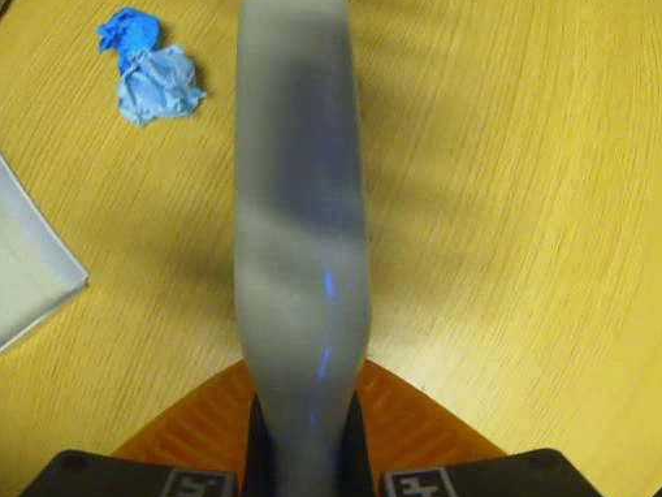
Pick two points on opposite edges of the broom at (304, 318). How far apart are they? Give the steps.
Actual size ≈ 3.6 cm
Opposite edges: (236, 322), (369, 316)
Size in pixels = √((369 − 236)² + (322 − 316)²) = 133 px
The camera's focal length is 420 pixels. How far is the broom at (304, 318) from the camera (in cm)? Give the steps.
Depth = focal length × actual size ÷ size in pixels = 420 × 3.6 ÷ 133 = 11.4 cm
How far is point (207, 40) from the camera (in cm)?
21.2
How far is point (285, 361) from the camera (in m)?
0.101
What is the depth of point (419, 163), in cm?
19.3
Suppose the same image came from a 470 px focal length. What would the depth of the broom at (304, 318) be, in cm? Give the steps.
Depth = focal length × actual size ÷ size in pixels = 470 × 3.6 ÷ 133 = 12.7 cm
